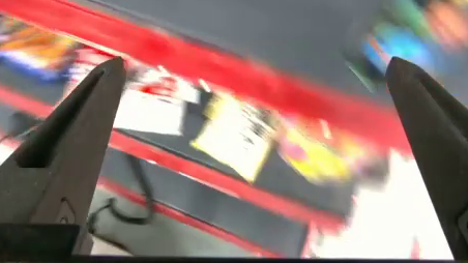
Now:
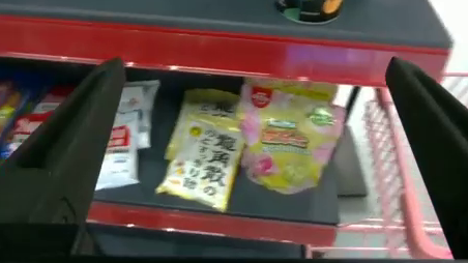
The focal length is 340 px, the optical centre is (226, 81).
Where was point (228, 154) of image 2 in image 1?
[265, 129]
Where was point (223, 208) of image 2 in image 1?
[252, 179]
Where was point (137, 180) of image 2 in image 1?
[181, 133]
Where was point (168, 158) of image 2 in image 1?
[207, 115]
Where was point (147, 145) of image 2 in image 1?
[194, 101]
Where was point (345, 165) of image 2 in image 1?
hidden
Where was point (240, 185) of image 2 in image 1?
[272, 162]
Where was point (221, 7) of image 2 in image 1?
[291, 44]
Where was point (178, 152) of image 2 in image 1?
[217, 114]
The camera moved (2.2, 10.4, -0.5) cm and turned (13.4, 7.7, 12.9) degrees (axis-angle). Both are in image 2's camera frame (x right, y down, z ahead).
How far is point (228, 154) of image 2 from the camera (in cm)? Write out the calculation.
Same point in image 1: (265, 129)
Lens distortion: small
Without the rotation = (265, 129) rotated by (-13.4, -7.7, -12.9) degrees = (240, 208)
Parallax in y = 208 - 154 = 54 px
Pixels from centre = 208 - 81 = 127 px
Depth = (focal length · move down - pixels from centre · move ahead) / parallax = (340 · 10.4 - 127 · (-0.5)) / 54 = (3536 - (-63.5)) / 54 = 3599.5 / 54 = 66.7 cm
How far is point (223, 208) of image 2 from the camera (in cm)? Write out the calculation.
Same point in image 1: (252, 179)
Lens distortion: small
Without the rotation = (252, 179) rotated by (-13.4, -7.7, -12.9) degrees = (240, 268)
Parallax in y = 268 - 208 = 60 px
Pixels from centre = 268 - 81 = 187 px
Depth = (focal length · move down - pixels from centre · move ahead) / parallax = (340 · 10.4 - 187 · (-0.5)) / 60 = (3536 - (-93.5)) / 60 = 3629.5 / 60 = 60.5 cm
